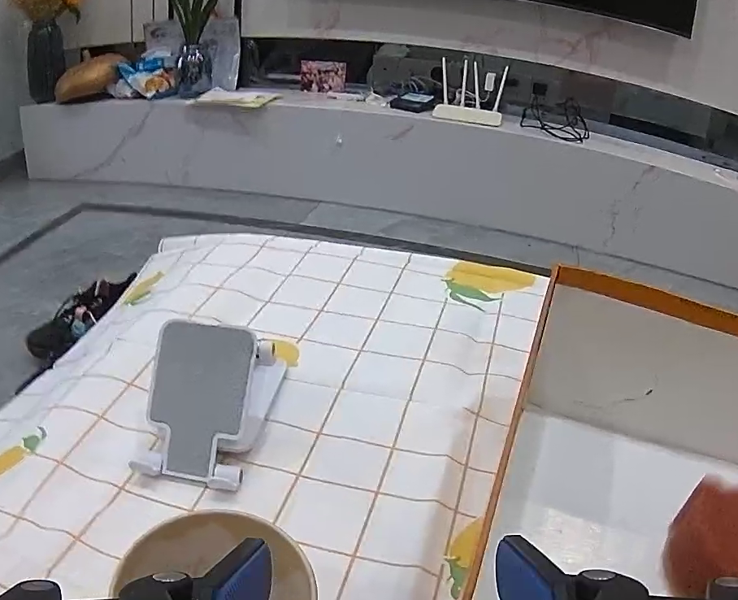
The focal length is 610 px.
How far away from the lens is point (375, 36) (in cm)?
182.5

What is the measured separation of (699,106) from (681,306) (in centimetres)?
165.8

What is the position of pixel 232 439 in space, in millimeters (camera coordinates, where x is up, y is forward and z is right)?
(-83, 356, -84)

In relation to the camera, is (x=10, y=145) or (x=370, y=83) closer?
(x=370, y=83)

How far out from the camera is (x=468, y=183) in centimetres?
172.2

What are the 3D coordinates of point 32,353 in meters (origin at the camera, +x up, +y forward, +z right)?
(-0.086, 1.125, -0.697)

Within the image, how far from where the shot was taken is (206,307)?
52.9 cm

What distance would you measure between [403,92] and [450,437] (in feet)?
5.34

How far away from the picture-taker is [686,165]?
5.226ft

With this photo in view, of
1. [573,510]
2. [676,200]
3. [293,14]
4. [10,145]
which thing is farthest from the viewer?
[10,145]

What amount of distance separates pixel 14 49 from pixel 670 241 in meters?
2.46

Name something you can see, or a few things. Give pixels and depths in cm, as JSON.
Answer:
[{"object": "checked tablecloth", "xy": [365, 367], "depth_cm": 46.5}, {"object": "grey phone stand", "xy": [210, 407], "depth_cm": 36.2}, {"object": "box", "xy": [690, 310], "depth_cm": 34.7}]

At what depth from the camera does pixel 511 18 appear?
1.68 meters

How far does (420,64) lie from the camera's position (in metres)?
1.82

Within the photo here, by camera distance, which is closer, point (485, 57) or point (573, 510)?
point (573, 510)

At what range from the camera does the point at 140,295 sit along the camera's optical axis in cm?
59.3

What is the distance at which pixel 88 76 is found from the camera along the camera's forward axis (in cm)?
188.5

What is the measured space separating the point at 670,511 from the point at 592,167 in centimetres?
142.1
